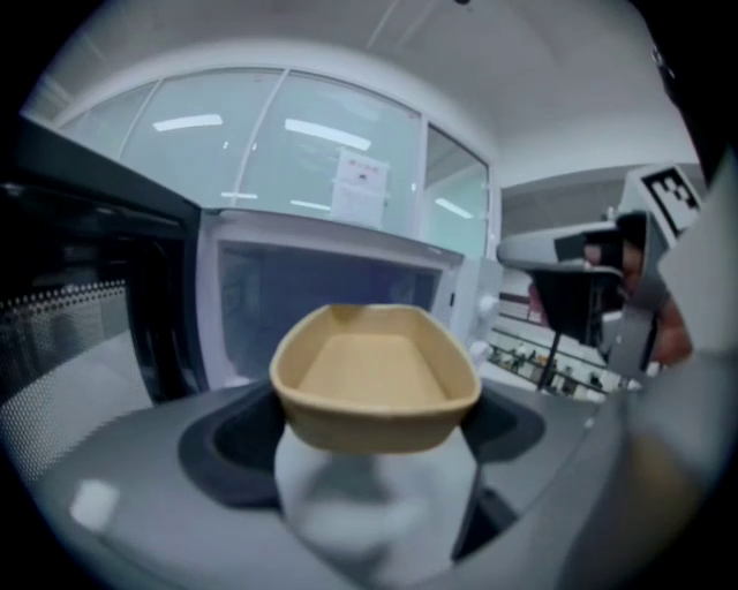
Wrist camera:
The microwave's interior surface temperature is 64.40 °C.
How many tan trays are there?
There is one tan tray.
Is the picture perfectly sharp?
No, it is somewhat blurry, with strong fisheye distortion and dark corners.
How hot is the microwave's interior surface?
64.40 °C
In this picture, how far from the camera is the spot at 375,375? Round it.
It's roughly 13 cm from the lens.
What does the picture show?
A gripper holds an empty tan tray in front of an open microwave, with glass panels behind it and another hand-held device at the right.
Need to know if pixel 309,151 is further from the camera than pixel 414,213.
No
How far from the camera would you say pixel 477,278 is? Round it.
Roughly 23 cm from the viewpoint.
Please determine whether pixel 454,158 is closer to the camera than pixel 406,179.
No
